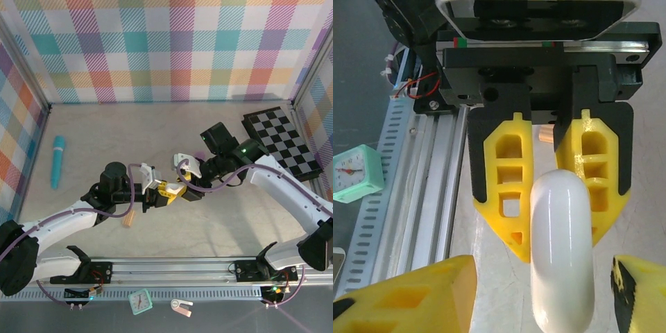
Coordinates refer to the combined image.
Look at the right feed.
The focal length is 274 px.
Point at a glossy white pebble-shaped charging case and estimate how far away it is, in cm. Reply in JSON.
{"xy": [560, 243], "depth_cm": 9.2}
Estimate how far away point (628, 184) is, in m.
0.12
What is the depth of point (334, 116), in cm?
43.1
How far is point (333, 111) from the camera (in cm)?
43.5
